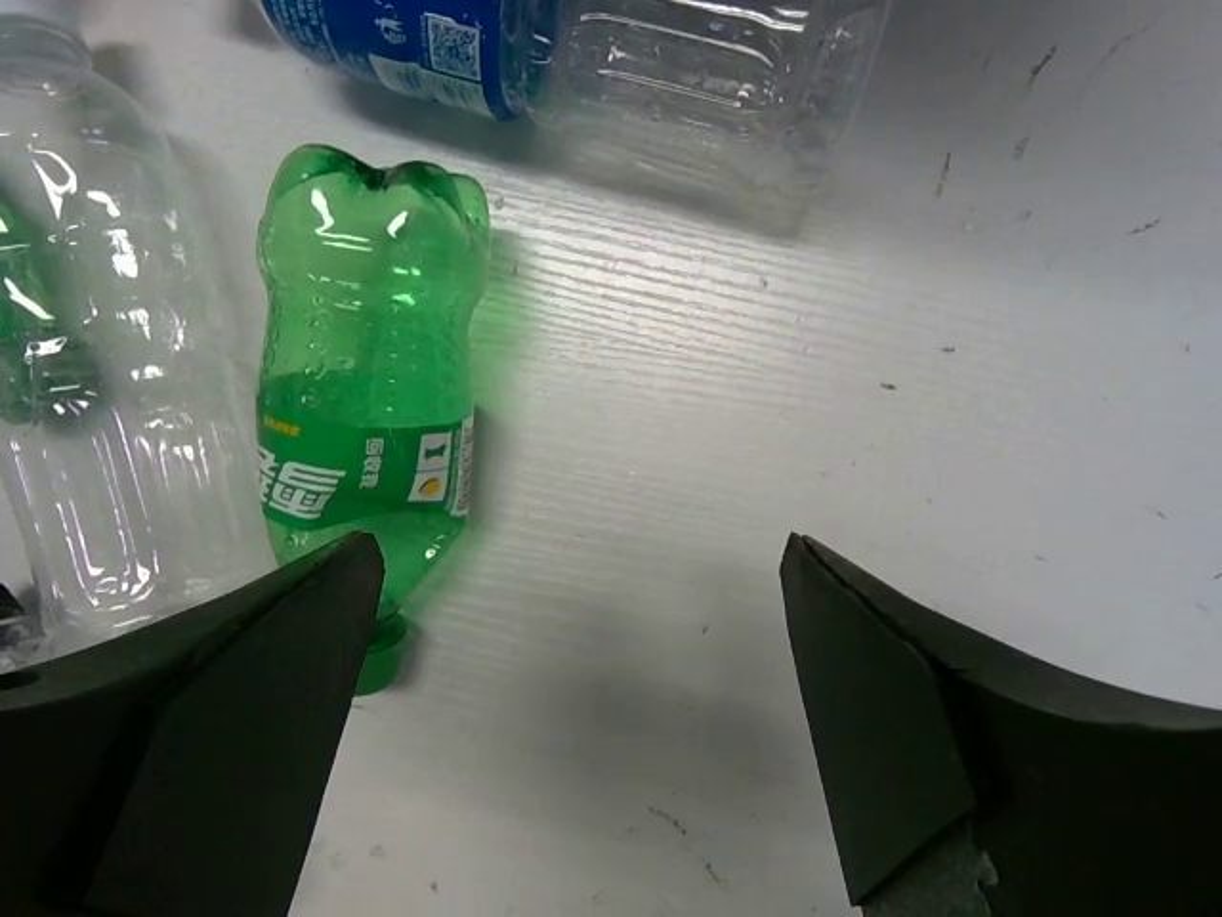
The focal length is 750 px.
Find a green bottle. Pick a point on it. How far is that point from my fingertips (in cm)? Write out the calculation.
Where the fingertips would meet: pixel (579, 553), depth: about 14.9 cm
Green bottle: pixel (371, 253), depth: about 18.6 cm
Ahead = object depth - fingertip depth = 18.6 - 14.9 = 3.7 cm
Right of the fingertips: about -5.4 cm
Down from the fingertips: about -7.1 cm
Straight-line distance = sqrt(ahead^2 + right^2 + down^2) = sqrt(3.7^2 + (-5.4)^2 + (-7.1)^2) = 9.7 cm
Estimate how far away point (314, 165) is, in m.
0.189
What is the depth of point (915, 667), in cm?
8.7
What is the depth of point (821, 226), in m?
0.235
